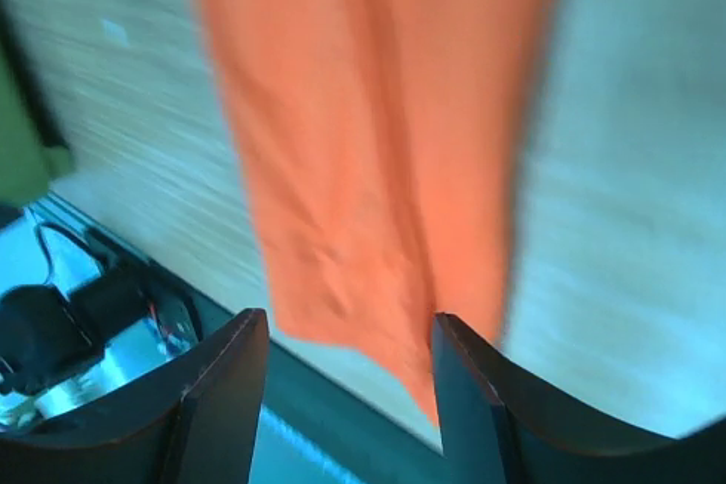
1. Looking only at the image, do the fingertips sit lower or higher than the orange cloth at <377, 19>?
The fingertips are lower in the image.
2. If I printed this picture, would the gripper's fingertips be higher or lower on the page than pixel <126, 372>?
In the picture, the gripper's fingertips appear higher than pixel <126, 372>.
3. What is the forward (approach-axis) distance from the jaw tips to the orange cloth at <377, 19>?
Close to 5.5 inches.
